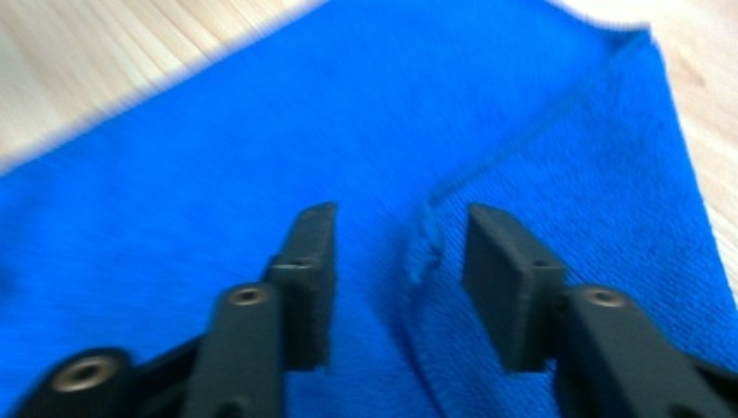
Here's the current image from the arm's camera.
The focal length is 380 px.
[request] For my depth test, please say which of the cloth at column 263, row 131 and the surface at column 519, row 21 is the farther object. Tell me briefly.
[reply] Looks like the surface at column 519, row 21.
[request] From this vantage point, how far off is the surface at column 272, row 42? In cm, please. Tell me briefly.
[reply] It's roughly 17.8 cm from the lens.
[request] In this picture, how far from the camera is the surface at column 731, row 110? In cm, please. Tell me briefly.
[reply] The surface at column 731, row 110 sits about 16.2 cm away.
[request] Estimate the camera's range to the surface at column 28, row 37. In cm, please. Tell me briefly.
[reply] Its depth is about 18.2 cm.
[request] Tell me the distance between the camera and the surface at column 21, row 394. In cm, please. Tell me briefly.
[reply] The surface at column 21, row 394 sits about 10.6 cm away.
